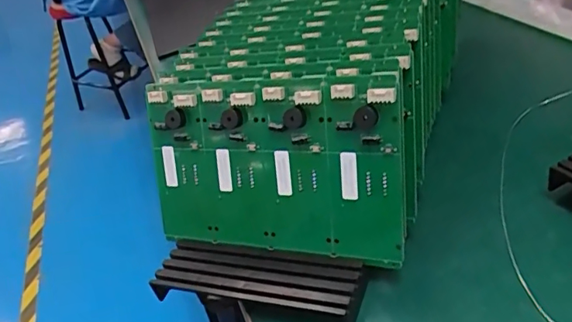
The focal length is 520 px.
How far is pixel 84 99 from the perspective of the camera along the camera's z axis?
2.505m

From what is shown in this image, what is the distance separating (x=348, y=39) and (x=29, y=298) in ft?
5.010

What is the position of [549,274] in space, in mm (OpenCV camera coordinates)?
(157, 68, 309)

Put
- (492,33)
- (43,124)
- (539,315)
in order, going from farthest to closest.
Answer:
(43,124) > (492,33) > (539,315)

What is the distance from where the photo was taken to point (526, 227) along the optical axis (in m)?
0.340

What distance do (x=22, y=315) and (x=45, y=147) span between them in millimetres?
1241

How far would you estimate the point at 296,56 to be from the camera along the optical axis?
35.4 centimetres

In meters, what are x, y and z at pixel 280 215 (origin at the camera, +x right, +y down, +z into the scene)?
(-0.004, 0.037, 0.351)

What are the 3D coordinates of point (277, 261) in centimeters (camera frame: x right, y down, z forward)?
(-0.5, 6.7, 34.8)

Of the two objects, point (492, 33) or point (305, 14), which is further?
point (492, 33)

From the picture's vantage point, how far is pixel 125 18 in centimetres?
205.4

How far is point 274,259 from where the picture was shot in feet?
1.151

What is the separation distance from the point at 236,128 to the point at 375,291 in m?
0.142

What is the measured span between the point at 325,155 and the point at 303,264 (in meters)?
0.074

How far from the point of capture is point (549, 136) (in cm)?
40.9

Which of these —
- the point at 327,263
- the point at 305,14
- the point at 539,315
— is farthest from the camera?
the point at 305,14

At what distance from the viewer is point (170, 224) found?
394 mm

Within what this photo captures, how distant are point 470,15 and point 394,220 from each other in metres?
0.376

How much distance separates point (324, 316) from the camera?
1.013 feet

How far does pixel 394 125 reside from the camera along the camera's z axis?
0.981 feet

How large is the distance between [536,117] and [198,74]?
11.00 inches

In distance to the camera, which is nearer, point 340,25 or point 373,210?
point 373,210
